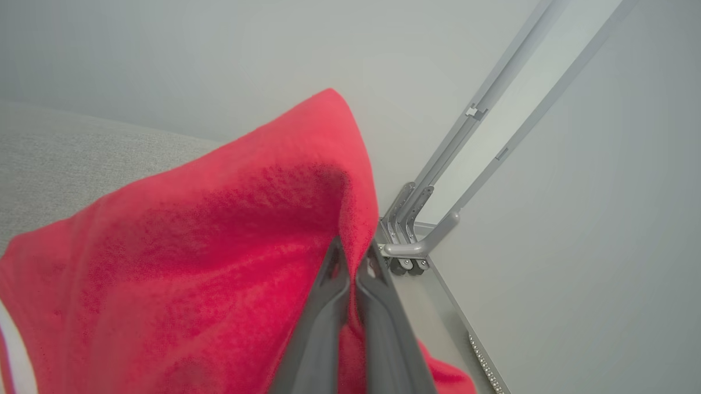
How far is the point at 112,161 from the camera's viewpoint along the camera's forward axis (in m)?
0.273

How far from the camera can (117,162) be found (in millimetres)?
275

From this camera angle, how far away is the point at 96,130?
30.3 cm

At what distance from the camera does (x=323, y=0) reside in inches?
19.50

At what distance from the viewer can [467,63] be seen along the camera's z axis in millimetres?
645

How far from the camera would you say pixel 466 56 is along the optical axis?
2.076ft

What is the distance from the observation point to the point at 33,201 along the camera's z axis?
20.9cm

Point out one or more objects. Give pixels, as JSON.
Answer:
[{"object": "garment", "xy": [209, 263]}]

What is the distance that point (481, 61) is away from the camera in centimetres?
64.7
